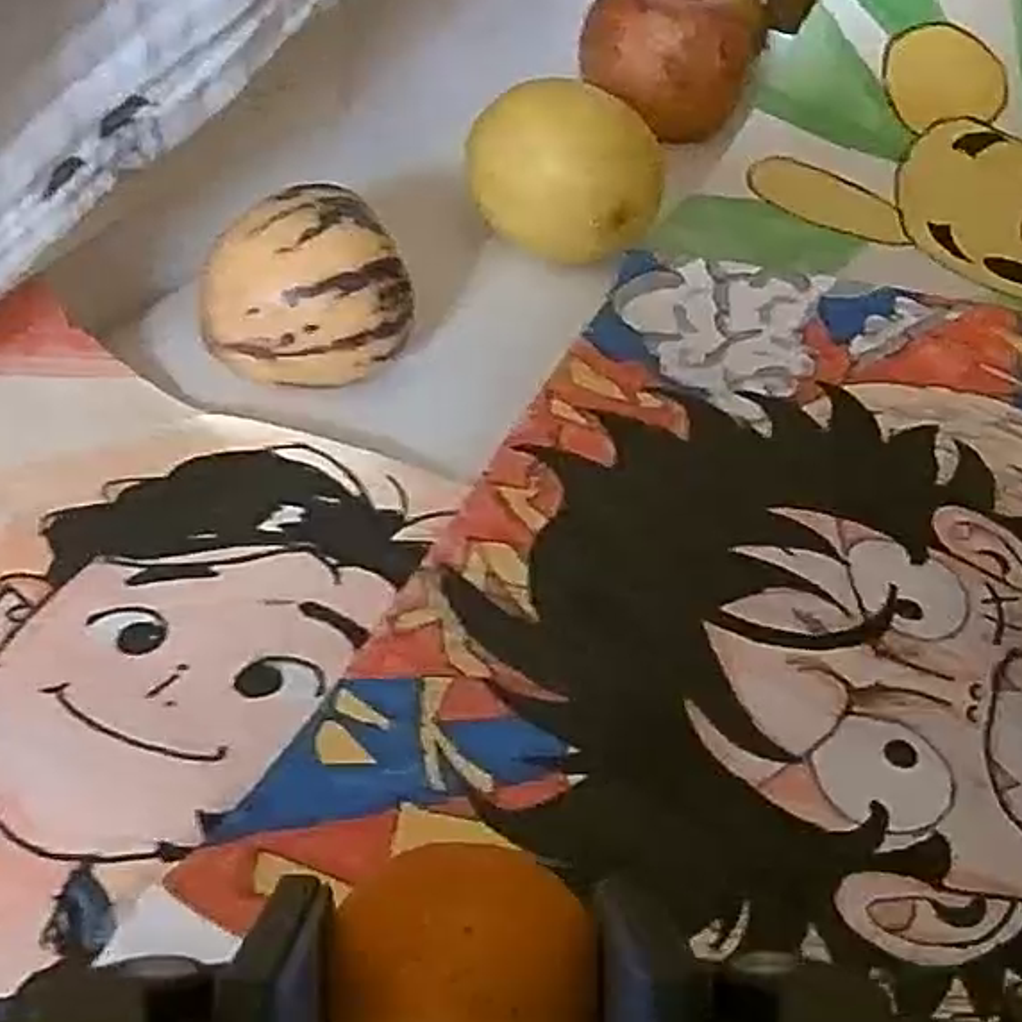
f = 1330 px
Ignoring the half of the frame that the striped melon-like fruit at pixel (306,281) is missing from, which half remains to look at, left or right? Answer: Left
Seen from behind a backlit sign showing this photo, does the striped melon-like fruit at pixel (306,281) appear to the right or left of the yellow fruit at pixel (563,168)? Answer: Right
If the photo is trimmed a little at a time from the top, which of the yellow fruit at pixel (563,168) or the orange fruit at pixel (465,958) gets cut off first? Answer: The yellow fruit
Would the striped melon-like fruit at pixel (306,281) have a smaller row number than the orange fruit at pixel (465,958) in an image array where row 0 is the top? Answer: Yes
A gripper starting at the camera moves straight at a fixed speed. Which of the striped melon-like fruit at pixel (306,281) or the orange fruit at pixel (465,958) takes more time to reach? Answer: The striped melon-like fruit
